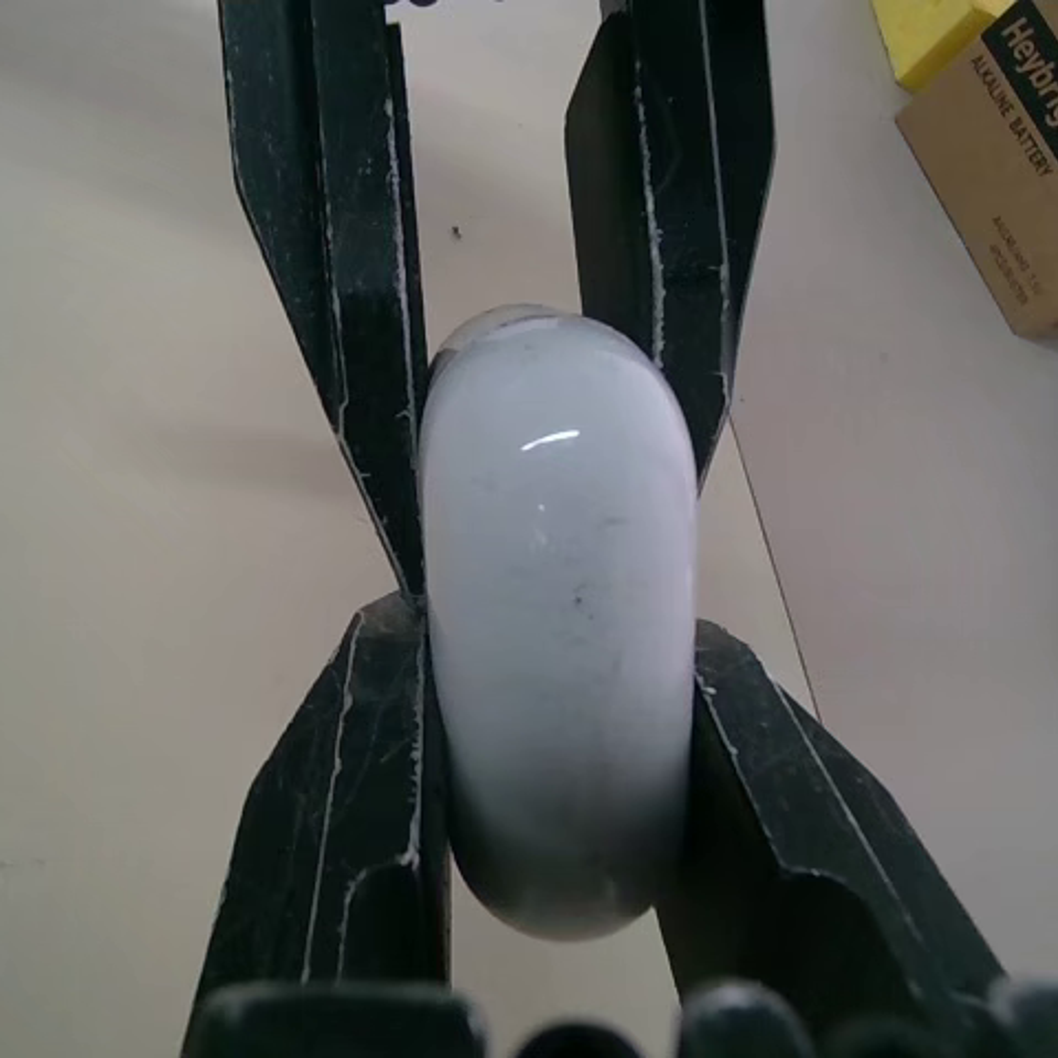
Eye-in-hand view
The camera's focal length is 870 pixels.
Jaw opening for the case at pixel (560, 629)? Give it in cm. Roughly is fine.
Approximately 2cm.
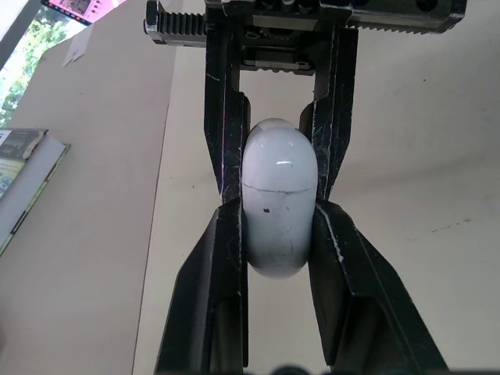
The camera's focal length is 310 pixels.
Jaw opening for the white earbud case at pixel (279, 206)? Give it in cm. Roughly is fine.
Approximately 2cm.
